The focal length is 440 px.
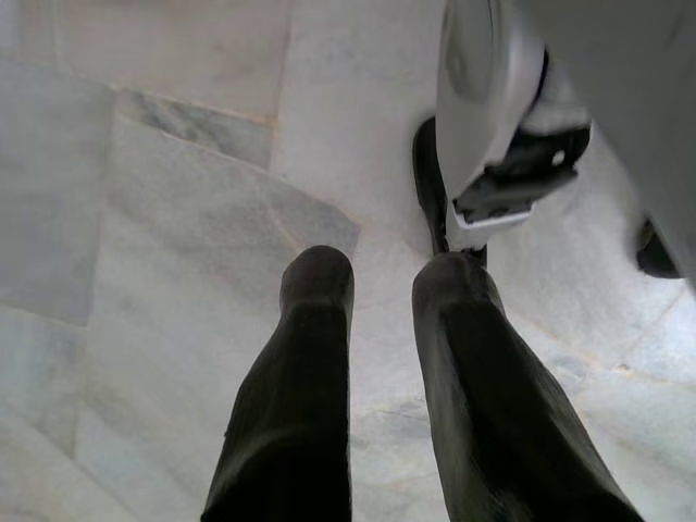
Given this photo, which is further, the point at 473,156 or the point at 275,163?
the point at 275,163

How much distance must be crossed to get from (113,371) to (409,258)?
1.477ft

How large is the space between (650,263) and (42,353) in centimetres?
82.3

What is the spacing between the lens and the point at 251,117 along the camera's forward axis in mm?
535

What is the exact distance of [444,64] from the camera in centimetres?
22.9

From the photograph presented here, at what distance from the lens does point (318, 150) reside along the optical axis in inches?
21.18

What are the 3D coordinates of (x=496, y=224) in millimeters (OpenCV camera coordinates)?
(103, -25, 319)

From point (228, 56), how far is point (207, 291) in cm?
29.9

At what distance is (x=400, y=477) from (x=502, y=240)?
1.179 feet

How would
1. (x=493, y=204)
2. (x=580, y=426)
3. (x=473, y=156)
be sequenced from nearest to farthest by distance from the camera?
(x=580, y=426)
(x=473, y=156)
(x=493, y=204)

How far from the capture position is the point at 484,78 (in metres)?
0.19

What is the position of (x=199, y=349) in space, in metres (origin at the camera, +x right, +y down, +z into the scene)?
(-0.214, 0.125, 0.612)

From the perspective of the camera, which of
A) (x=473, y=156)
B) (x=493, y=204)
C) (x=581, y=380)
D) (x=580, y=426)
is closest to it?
(x=580, y=426)

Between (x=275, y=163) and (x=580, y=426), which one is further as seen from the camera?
(x=275, y=163)

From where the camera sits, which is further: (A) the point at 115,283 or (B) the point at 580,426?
(A) the point at 115,283

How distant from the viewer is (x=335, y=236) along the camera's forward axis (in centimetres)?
56.2

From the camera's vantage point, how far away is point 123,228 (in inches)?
23.00

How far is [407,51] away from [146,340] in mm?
510

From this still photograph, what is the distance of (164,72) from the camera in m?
0.53

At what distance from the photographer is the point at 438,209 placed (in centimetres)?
50.0

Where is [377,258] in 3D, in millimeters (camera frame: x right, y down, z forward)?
(31, -2, 563)

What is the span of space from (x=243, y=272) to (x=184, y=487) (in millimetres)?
354

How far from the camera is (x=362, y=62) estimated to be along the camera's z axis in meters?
0.51
